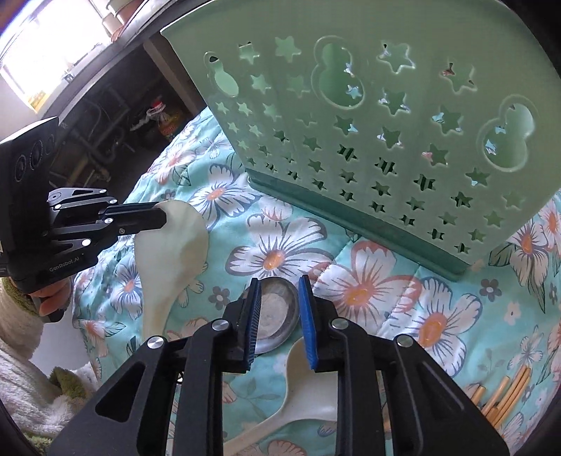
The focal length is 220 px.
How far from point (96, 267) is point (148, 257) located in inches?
5.41

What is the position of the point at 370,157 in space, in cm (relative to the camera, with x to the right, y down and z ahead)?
(4.0, -3.2, 8.3)

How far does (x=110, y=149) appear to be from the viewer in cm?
104.5

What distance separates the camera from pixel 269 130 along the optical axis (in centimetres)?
10.9

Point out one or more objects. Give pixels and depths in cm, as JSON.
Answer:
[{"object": "cream plastic spoon", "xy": [172, 242], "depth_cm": 16.3}, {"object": "steel spoon", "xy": [274, 316], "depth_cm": 13.2}, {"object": "mint-green plastic utensil holder", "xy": [386, 123], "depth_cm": 6.3}]

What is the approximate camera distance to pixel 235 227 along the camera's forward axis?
0.165 metres

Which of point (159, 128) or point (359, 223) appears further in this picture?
point (159, 128)

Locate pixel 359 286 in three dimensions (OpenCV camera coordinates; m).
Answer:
(0.049, 0.033, 0.120)

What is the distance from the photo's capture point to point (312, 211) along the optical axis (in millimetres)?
147

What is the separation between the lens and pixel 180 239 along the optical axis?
0.164 metres

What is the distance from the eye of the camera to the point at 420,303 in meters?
0.103

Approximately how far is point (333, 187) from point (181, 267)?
130 mm

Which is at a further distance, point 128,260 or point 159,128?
point 159,128

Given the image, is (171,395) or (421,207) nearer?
(171,395)

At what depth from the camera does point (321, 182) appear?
0.414 ft

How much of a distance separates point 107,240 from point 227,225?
0.319 feet

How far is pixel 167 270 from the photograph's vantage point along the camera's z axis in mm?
160

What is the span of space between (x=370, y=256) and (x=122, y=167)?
165.0cm
